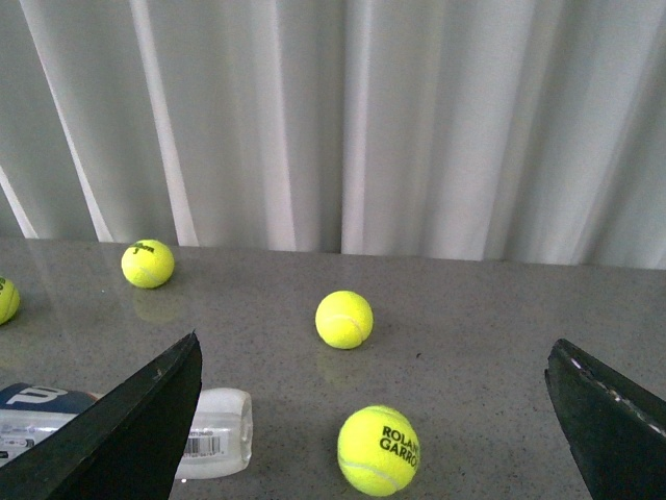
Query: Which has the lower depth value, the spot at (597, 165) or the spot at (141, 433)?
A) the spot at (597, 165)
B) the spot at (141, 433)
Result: B
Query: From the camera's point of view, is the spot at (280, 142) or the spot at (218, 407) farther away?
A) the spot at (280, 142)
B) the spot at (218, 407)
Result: A
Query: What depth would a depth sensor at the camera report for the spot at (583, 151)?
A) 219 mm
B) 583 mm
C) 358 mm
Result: B
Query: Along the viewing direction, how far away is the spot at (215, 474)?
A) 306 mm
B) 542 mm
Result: A
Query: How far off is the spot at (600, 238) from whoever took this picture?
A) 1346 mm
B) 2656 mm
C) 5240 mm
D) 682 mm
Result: D
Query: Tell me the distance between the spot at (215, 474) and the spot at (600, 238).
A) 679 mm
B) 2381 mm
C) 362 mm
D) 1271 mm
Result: A
